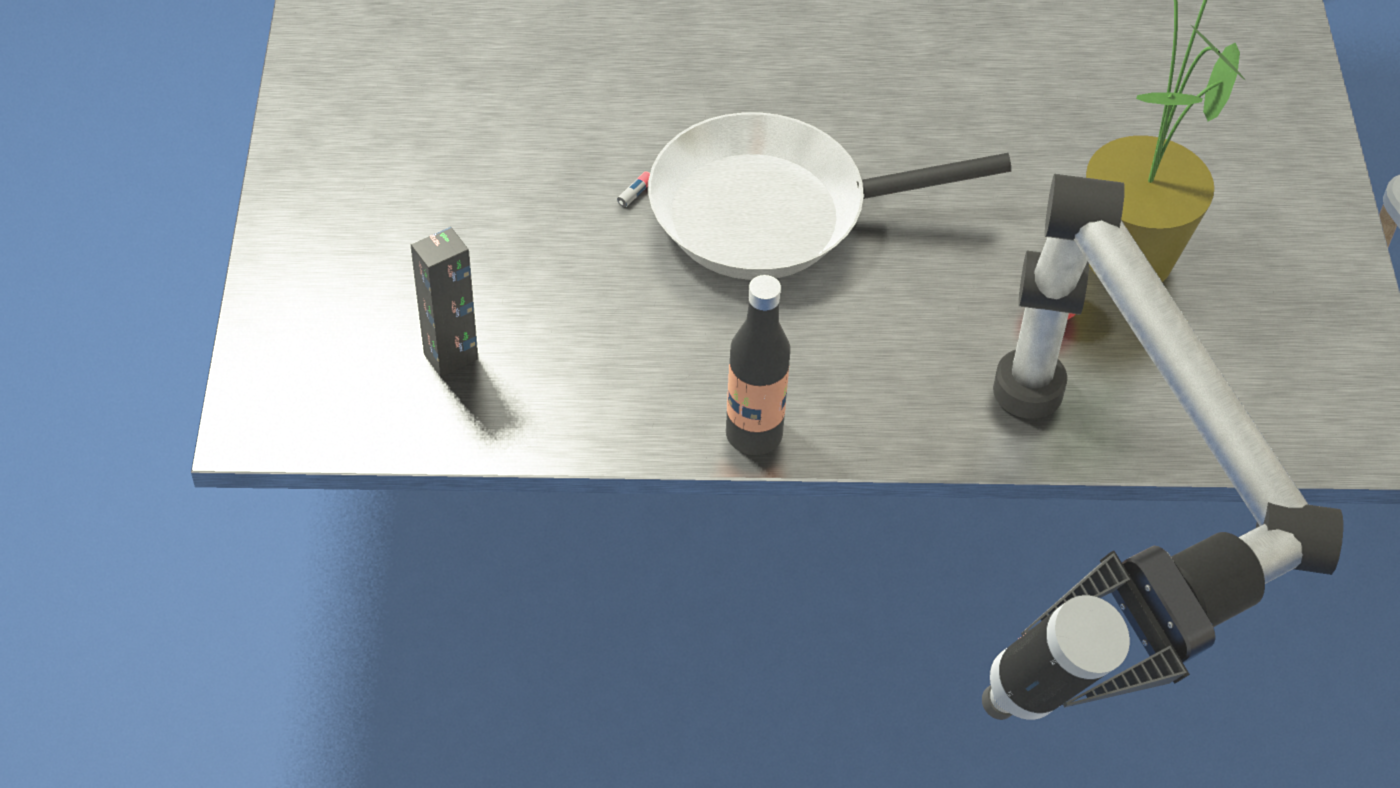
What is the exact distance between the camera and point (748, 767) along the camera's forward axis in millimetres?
2872

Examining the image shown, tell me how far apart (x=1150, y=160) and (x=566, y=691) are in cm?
110.5

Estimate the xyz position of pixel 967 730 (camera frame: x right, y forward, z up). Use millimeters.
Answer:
(359, 2915, -452)

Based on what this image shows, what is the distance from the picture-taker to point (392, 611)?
118.41 inches

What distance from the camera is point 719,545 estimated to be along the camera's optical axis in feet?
10.135

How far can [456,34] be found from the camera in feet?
8.612

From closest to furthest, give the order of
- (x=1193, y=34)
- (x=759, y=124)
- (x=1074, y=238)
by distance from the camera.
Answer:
(x=1074, y=238)
(x=1193, y=34)
(x=759, y=124)

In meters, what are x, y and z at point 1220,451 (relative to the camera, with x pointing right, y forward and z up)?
(0.443, 1.847, -0.049)

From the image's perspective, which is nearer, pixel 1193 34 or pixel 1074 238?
pixel 1074 238

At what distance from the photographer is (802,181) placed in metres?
2.483

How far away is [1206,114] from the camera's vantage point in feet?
7.427

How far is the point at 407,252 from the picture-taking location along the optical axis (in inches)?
94.74

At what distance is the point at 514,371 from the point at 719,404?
0.221m

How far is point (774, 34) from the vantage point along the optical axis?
8.658ft

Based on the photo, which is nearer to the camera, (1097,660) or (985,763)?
(1097,660)

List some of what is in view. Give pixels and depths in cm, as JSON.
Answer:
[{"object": "bottle", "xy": [1057, 659], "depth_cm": 163.0}, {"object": "pan", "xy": [772, 192], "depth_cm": 247.1}]

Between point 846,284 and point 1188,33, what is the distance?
60.3 cm

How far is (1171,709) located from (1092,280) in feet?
2.616
